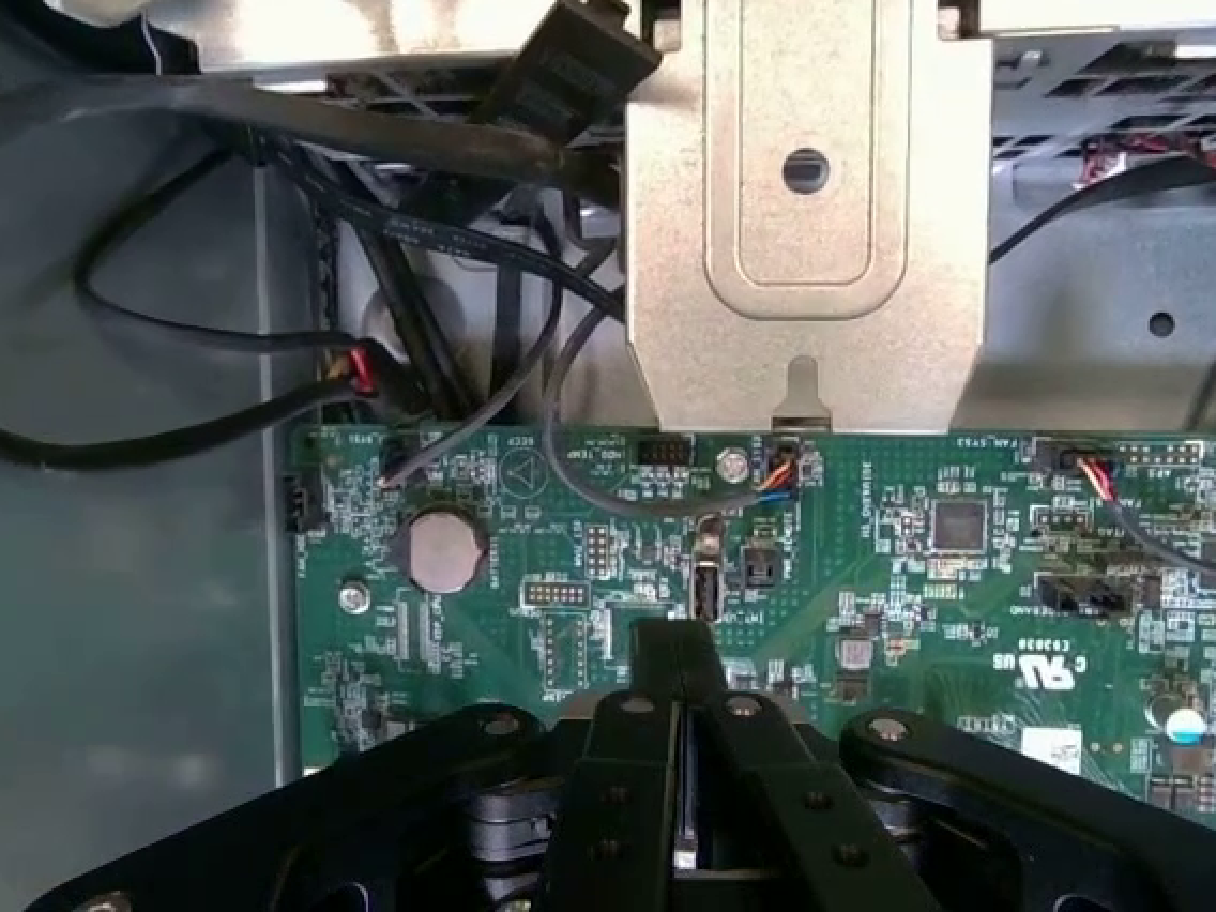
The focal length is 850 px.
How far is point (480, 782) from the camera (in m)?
0.10
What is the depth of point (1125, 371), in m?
0.20
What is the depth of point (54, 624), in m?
0.14
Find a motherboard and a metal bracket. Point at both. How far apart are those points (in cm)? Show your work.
Motherboard: pixel (953, 579), depth ≈ 19.4 cm
Metal bracket: pixel (810, 135), depth ≈ 11.2 cm
Gap in the image plane ≈ 9.3 cm
Depth gap = 19.4 - 11.2 = 8.2 cm
Total distance = sqrt(gap in the image plane^2 + depth gap^2) = sqrt(9.3^2 + 8.2^2) = 12.4 cm
